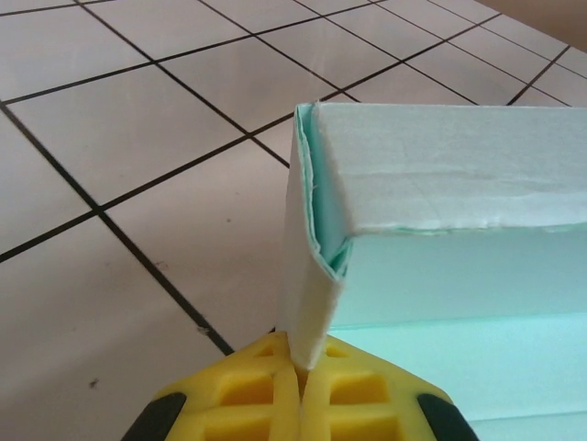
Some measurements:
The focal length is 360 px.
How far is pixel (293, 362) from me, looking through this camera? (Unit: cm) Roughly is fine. 8
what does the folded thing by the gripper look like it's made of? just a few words cardboard or thick paper
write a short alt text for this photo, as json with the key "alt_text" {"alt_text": "a robot gripper at the edge of a folded box on a tiled surface"}
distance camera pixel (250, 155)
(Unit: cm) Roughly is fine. 22
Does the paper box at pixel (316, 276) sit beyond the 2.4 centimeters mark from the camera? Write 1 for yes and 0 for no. 1
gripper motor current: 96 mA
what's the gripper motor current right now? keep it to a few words 96 mA
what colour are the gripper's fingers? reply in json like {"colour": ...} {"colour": "yellow"}
